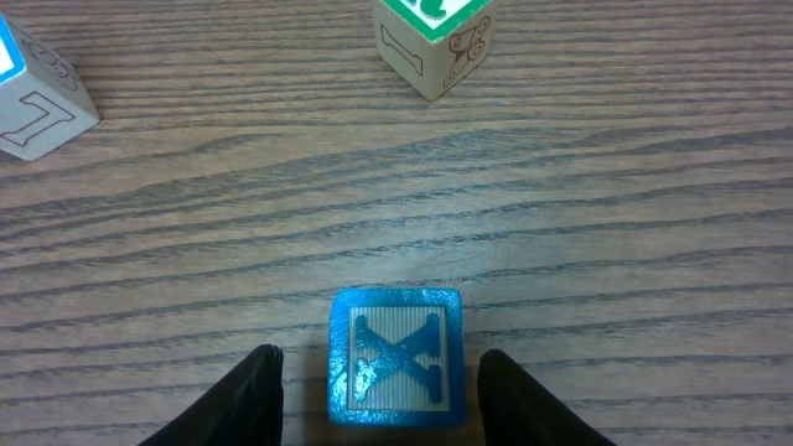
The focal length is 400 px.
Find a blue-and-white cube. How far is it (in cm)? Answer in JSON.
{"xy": [394, 357], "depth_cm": 8.8}
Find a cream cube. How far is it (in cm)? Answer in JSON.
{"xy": [434, 32], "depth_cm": 11.4}
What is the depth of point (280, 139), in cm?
14.1
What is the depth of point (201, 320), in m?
0.12
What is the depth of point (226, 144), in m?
0.14
